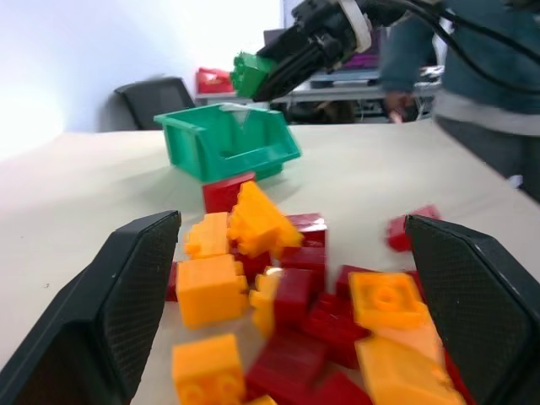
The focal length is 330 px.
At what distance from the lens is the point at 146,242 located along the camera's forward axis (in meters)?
0.075

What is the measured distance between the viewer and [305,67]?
0.297m

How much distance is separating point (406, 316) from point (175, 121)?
39.6 cm

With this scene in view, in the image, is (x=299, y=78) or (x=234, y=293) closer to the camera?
(x=234, y=293)

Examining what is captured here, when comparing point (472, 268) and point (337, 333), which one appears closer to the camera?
point (472, 268)

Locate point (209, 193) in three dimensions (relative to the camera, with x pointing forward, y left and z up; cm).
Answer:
(32.4, 5.8, 0.9)

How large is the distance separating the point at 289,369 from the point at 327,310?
0.137 feet

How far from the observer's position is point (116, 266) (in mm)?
65

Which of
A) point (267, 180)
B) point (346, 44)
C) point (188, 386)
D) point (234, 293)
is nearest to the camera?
point (188, 386)

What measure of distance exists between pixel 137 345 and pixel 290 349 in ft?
0.393

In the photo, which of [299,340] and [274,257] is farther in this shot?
[274,257]

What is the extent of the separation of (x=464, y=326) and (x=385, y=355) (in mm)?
90

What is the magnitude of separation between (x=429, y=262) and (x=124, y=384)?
7.8cm

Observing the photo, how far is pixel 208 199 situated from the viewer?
32.6 cm

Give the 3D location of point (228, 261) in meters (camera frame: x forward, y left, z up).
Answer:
(0.225, 0.028, -0.040)

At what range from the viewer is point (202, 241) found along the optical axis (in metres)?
0.249

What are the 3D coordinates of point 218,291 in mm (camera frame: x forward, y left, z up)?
(207, 31, -55)

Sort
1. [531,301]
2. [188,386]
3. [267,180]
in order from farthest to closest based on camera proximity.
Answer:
[267,180]
[188,386]
[531,301]

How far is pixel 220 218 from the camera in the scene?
0.928ft

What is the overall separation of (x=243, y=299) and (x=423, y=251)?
14.9cm

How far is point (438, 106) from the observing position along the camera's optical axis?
0.907 metres

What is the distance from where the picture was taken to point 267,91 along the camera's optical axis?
30.6 cm

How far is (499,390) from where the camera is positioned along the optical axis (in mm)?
63
